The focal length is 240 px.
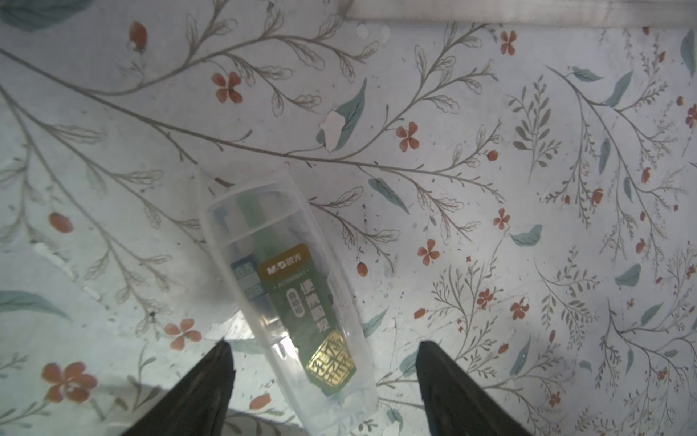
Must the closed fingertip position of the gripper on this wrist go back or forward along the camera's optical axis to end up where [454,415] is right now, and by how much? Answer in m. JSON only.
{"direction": "back", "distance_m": 0.023}

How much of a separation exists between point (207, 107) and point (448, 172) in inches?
4.72

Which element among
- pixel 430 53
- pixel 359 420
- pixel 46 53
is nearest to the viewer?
pixel 46 53

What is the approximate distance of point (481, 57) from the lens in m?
0.127

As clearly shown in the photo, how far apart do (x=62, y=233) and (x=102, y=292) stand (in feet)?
0.081

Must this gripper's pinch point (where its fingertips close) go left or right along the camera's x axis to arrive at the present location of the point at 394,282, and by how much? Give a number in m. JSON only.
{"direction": "right", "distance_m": 0.034}

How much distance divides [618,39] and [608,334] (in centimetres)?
20.5

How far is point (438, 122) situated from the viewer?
0.126 metres

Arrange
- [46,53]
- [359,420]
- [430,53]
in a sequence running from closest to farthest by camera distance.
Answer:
1. [46,53]
2. [430,53]
3. [359,420]

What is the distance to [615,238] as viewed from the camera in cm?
18.2

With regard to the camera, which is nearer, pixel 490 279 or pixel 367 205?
pixel 367 205

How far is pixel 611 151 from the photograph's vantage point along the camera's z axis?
165 mm

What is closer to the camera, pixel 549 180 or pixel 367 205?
pixel 367 205

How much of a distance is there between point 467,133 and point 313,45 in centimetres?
9.0

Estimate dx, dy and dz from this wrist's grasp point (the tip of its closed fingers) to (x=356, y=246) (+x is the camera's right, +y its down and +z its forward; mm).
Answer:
(12, -36, 29)

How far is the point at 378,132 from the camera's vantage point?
118mm

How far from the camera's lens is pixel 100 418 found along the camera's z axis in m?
0.102

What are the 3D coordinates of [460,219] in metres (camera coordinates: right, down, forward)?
(0.074, 0.002, 0.140)

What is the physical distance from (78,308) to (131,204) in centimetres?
4.3

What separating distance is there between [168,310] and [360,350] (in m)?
0.095

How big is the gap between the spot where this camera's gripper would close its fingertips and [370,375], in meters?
0.060

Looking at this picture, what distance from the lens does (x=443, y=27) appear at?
0.387ft

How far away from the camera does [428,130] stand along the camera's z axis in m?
0.125

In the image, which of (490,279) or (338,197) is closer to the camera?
(338,197)

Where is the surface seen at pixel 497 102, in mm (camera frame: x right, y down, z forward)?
(91, -59, 134)

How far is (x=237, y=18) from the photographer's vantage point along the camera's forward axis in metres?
0.094

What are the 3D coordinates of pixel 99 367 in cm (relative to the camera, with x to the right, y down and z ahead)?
(-9.4, 5.8, 9.9)
